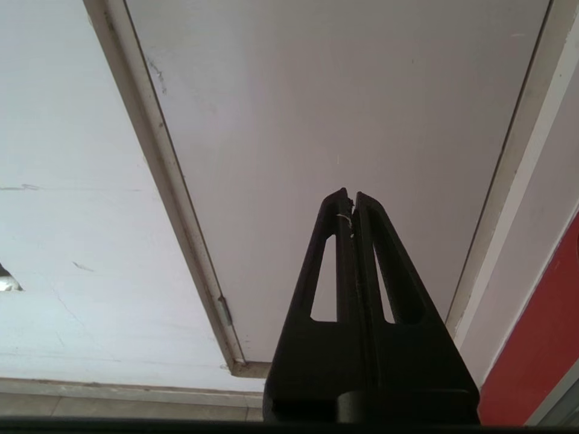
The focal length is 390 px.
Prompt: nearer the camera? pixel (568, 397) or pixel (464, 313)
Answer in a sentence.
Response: Pixel (568, 397) is nearer.

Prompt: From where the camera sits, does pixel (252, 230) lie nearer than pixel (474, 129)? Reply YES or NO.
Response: NO

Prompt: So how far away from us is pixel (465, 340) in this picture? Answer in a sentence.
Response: I'd estimate 32.8 inches.

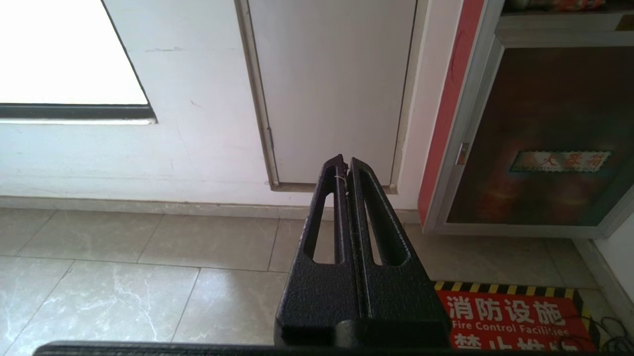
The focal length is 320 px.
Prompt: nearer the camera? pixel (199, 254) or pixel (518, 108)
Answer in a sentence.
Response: Pixel (518, 108) is nearer.

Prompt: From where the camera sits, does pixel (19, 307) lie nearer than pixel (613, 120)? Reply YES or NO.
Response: NO

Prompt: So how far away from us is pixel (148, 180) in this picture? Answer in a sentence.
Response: I'd estimate 59.5 inches.

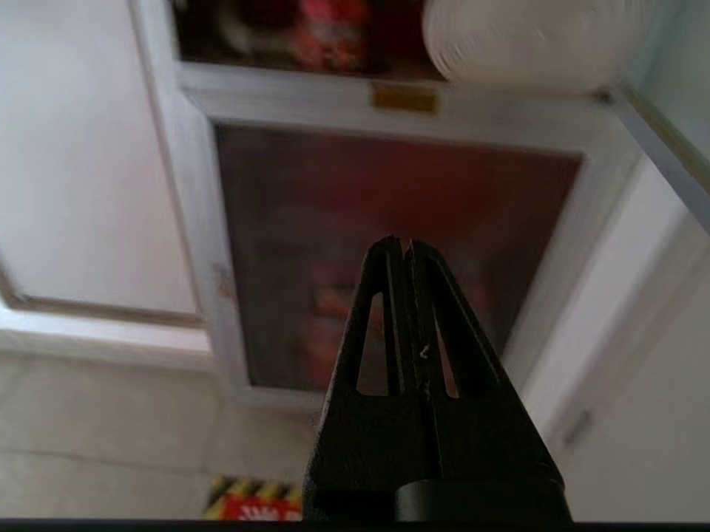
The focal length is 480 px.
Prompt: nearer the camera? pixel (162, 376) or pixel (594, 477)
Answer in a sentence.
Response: Pixel (594, 477) is nearer.

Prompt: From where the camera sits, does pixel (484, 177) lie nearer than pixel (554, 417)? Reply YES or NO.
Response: YES

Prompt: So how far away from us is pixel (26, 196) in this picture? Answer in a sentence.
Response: I'd estimate 43.4 inches.

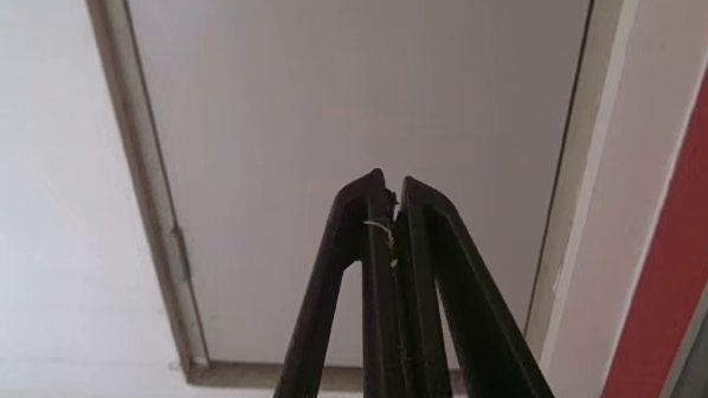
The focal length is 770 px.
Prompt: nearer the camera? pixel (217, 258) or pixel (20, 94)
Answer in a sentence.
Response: Pixel (20, 94) is nearer.

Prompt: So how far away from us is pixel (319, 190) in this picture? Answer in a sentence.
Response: I'd estimate 39.4 inches.

